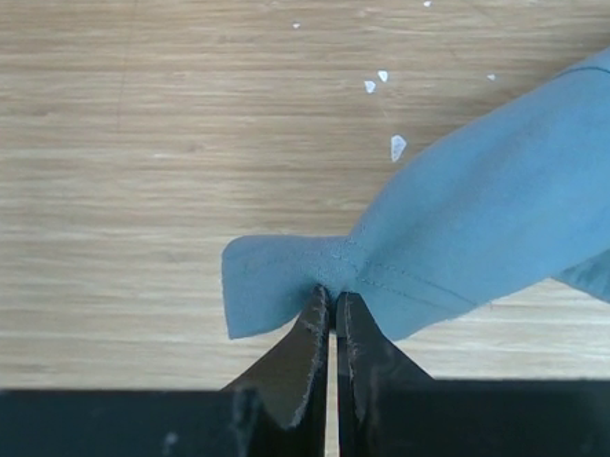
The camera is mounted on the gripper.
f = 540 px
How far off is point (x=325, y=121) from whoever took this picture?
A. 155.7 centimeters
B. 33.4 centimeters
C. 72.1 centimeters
B
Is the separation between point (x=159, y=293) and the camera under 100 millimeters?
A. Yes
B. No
B
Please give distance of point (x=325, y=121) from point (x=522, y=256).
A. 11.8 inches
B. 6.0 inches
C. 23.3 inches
B
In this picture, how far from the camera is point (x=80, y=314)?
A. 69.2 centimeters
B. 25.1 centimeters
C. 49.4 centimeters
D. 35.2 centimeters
D
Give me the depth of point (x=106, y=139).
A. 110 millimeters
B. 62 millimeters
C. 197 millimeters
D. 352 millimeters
D
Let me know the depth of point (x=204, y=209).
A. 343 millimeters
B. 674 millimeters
A
